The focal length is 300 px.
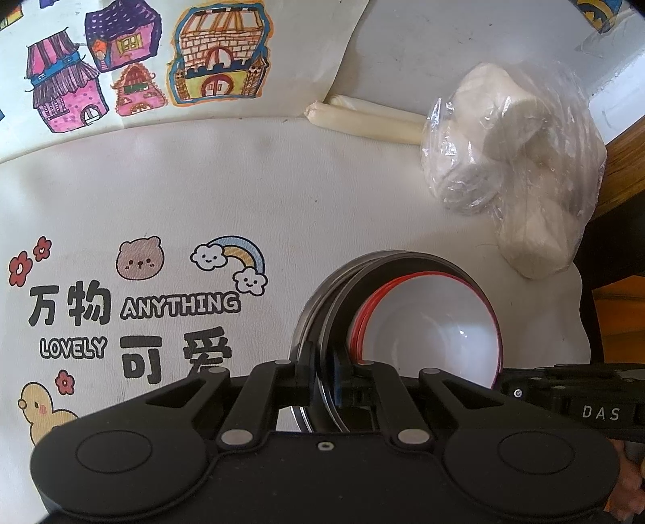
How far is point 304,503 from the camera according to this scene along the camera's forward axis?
41 mm

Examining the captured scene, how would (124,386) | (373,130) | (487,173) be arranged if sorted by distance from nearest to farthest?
(124,386)
(487,173)
(373,130)

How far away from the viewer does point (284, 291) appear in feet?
0.696

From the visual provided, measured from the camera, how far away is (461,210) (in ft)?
0.878

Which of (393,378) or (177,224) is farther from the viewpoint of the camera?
(177,224)

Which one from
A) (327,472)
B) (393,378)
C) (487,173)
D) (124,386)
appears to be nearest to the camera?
(327,472)

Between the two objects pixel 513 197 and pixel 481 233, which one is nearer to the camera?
pixel 513 197

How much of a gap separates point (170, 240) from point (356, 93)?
21.2cm

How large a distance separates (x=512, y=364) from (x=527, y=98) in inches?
9.36

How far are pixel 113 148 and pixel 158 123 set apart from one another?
0.048 m

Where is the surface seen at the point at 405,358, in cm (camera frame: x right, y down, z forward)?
(4.3, 4.4, 15.5)

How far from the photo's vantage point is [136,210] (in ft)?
0.644

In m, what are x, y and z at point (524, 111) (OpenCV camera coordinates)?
(0.143, -0.119, 0.157)

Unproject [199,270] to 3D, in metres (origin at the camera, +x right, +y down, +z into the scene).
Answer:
(-0.089, -0.005, 0.200)

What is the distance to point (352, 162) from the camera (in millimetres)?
259

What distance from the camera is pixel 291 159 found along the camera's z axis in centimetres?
24.4

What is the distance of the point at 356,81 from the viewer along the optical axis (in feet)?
0.765

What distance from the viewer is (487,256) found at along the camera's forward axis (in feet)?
0.894

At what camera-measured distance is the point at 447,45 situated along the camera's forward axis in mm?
191

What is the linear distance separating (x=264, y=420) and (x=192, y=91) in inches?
10.02

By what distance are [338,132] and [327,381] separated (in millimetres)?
227

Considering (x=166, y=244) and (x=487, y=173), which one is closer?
(x=166, y=244)

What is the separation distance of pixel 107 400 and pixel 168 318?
3.07 inches
